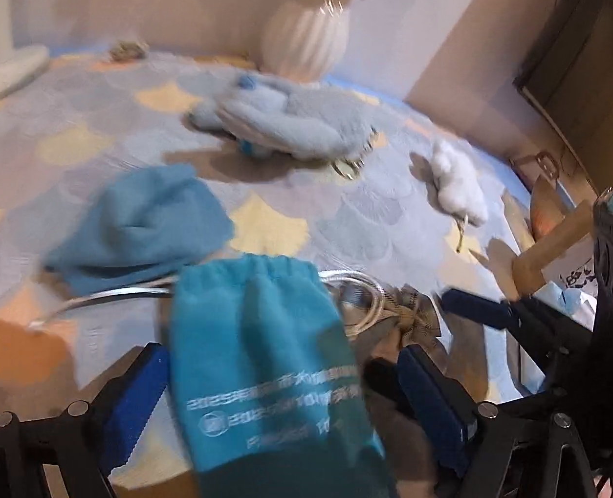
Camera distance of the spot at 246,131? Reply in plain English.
In camera coordinates, the spot at 246,131 has a depth of 0.151 m.

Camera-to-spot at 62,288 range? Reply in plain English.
The distance between the lens and the spot at 62,288 is 0.104 m.

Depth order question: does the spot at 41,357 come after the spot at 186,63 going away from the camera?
No

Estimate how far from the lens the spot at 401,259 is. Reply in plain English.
The camera is separated from the spot at 401,259 by 0.206 m.

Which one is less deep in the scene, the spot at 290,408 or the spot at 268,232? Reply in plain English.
Out of the spot at 290,408 and the spot at 268,232, closest to the camera is the spot at 290,408.

